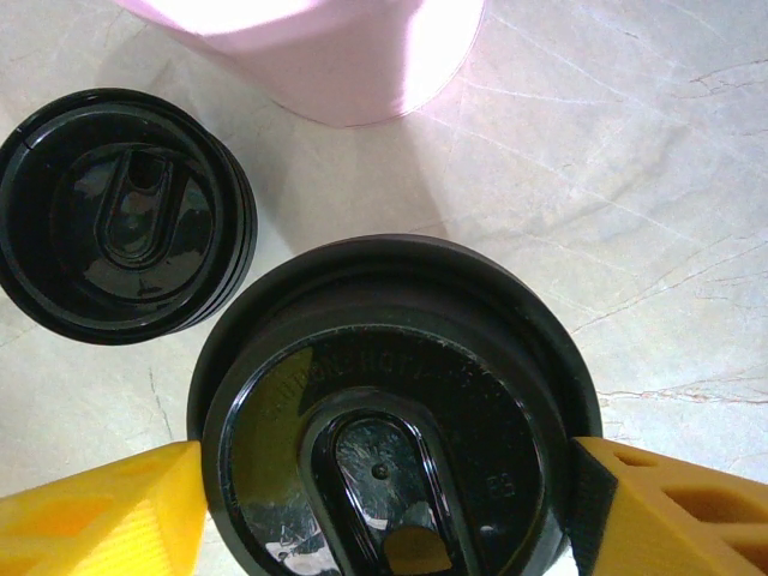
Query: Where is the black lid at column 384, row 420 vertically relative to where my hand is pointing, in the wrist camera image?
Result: Up by 1.2 cm
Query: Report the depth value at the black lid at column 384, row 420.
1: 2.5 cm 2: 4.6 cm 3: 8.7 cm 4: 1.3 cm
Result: 3
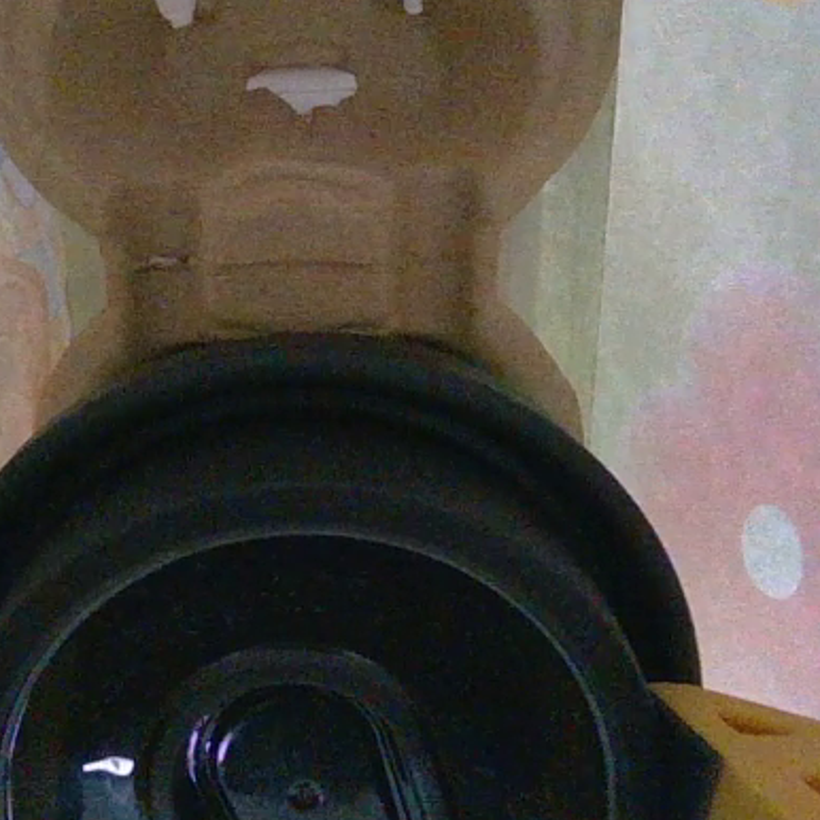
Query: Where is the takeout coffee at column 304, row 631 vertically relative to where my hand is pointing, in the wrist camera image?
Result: Up by 1.8 cm
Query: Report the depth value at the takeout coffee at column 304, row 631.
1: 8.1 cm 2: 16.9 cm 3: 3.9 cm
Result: 1
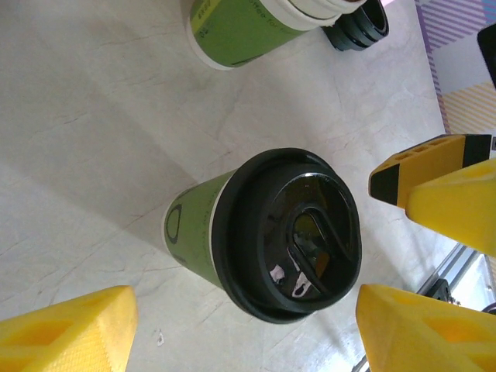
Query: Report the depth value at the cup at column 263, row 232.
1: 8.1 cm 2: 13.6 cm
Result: 2
